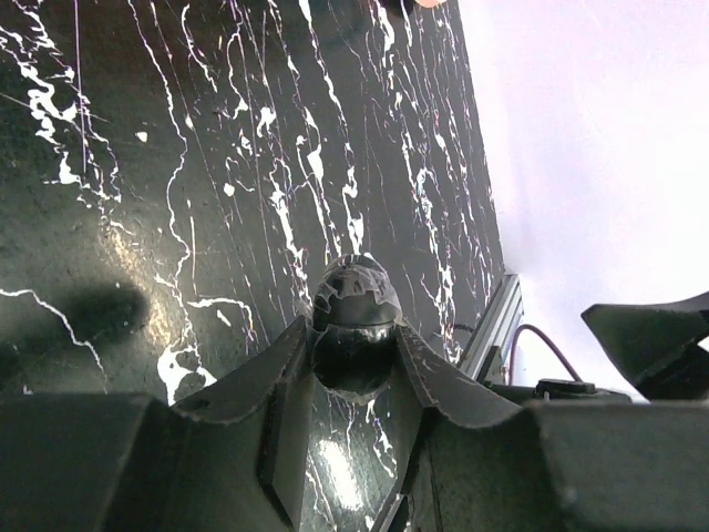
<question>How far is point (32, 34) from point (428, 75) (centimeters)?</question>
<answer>39.4 centimeters</answer>
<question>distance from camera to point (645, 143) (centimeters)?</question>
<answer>59.3 centimeters</answer>
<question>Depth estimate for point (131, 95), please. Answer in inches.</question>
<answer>7.0 inches</answer>
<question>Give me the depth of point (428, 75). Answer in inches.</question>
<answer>18.4 inches</answer>
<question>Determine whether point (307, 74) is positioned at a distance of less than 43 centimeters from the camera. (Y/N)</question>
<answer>Y</answer>
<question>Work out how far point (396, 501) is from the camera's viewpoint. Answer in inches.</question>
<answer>13.2 inches</answer>
